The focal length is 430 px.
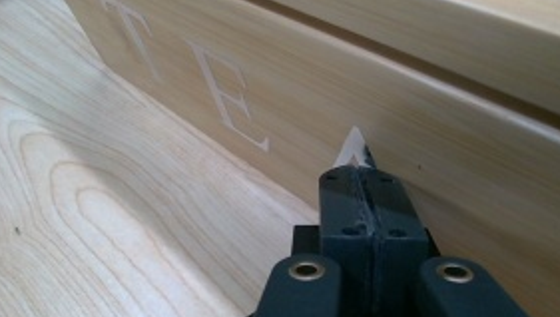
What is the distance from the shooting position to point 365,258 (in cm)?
7.6

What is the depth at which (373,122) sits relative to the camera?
0.088 m

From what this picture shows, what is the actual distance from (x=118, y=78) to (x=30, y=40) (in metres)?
0.079

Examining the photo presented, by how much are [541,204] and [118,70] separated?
0.643 feet

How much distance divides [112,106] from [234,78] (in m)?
0.103

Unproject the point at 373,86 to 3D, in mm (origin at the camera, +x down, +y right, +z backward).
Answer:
(-13, 18, -80)

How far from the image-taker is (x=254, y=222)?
0.488 feet

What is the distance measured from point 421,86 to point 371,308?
0.041m

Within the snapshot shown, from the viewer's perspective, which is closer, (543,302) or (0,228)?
(543,302)

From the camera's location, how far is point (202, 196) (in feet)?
0.529

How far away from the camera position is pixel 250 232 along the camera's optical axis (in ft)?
0.481

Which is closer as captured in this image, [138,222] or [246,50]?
[246,50]

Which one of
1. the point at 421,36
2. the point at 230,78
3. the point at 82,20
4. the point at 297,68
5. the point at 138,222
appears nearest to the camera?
the point at 421,36

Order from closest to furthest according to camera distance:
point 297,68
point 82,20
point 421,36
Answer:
point 421,36 → point 297,68 → point 82,20

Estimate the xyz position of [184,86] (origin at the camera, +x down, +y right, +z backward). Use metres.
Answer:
(-0.025, -0.034, -0.161)

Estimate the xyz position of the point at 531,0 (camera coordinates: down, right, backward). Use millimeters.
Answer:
(-20, 32, -54)

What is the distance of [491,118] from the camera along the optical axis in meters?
0.064

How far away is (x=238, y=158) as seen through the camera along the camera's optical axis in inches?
6.65

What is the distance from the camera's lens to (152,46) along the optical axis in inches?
6.19

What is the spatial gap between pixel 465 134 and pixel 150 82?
149 millimetres

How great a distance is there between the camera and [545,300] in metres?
0.082

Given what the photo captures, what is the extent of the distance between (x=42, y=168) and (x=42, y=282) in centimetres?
5.6

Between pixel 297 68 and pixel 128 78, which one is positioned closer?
pixel 297 68
